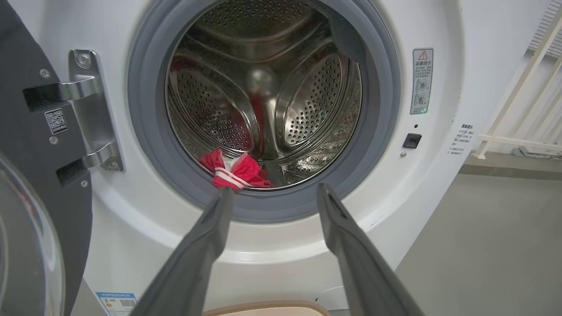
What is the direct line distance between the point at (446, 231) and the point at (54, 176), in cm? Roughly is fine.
110
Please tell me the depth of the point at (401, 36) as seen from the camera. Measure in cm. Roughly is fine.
23
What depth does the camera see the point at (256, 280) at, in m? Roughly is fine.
0.38
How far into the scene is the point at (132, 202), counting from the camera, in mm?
286
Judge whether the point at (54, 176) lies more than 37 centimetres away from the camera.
No.
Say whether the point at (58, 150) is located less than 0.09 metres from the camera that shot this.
No.
